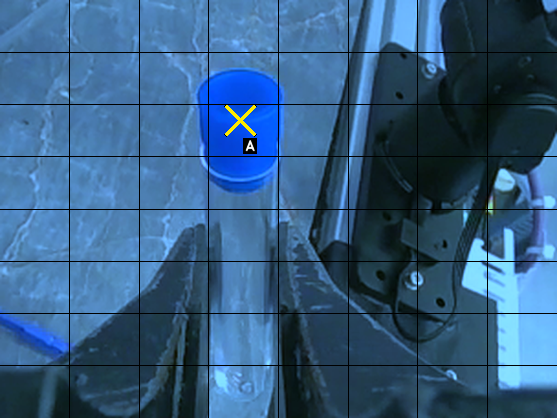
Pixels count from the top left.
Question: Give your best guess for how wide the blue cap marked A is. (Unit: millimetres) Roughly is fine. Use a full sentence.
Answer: To fit around the blue cap marked A, the fingers should spread 12 millimeters.

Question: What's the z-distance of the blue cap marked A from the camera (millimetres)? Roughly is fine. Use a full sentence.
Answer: The blue cap marked A has a depth from the camera of 102 millimeters.

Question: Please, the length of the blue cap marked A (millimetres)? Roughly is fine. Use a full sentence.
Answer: Physically, the blue cap marked A is about 19 millimeters in length.

